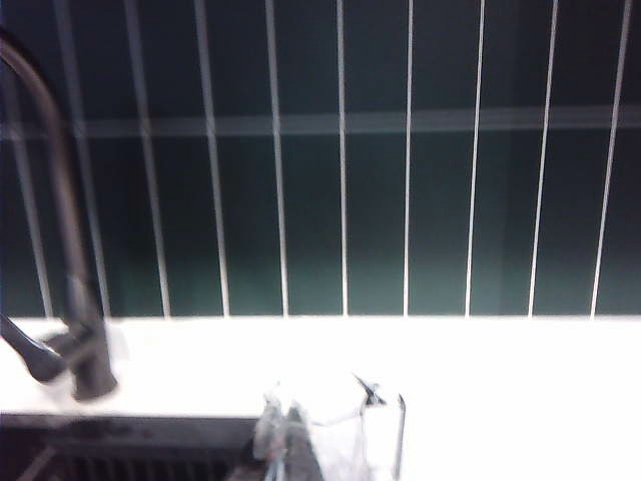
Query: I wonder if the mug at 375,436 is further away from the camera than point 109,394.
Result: No.
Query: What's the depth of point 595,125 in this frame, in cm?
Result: 51.3 cm.
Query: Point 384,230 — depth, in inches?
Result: 21.8 in.
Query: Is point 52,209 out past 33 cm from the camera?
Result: Yes.
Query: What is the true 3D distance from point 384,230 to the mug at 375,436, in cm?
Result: 27.3 cm.
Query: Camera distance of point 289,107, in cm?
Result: 52.5 cm.
